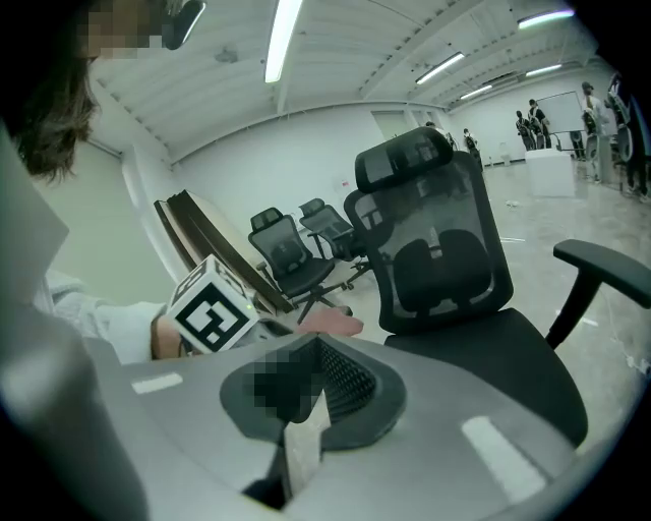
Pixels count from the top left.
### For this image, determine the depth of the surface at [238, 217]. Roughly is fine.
Roughly 8 ft

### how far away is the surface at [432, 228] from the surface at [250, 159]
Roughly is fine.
Roughly 9 ft

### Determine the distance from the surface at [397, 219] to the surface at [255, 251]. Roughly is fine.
Roughly 7 ft

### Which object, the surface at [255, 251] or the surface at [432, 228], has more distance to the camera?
The surface at [255, 251]

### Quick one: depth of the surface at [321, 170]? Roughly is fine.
Roughly 9 ft

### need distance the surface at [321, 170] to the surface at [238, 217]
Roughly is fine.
Roughly 5 ft

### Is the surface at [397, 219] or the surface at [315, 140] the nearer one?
The surface at [397, 219]

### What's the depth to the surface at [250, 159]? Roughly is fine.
Roughly 7 ft

